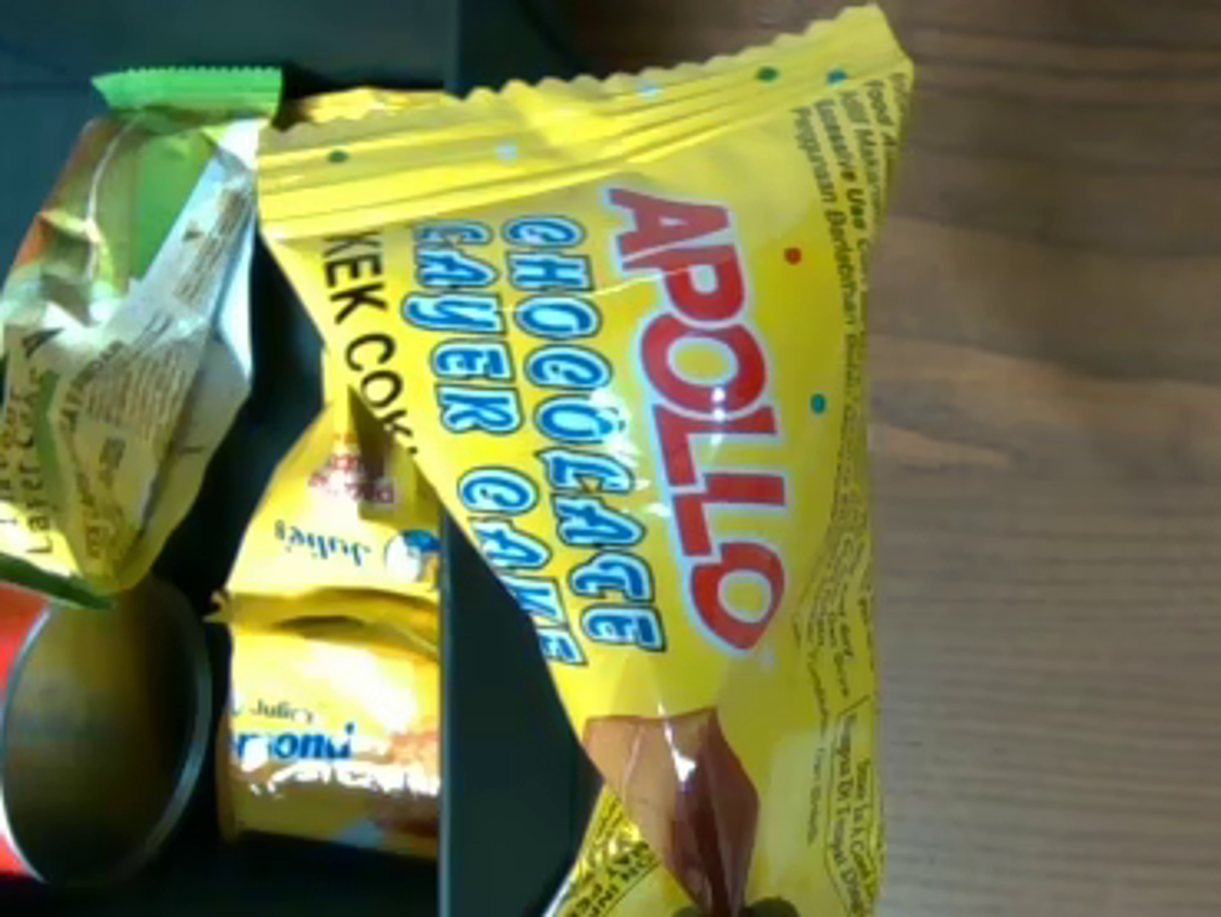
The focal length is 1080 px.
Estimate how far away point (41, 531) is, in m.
0.199
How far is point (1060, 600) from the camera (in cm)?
23.9
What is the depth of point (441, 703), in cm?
17.2
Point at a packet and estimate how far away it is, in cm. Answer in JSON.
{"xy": [114, 395], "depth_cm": 21.0}
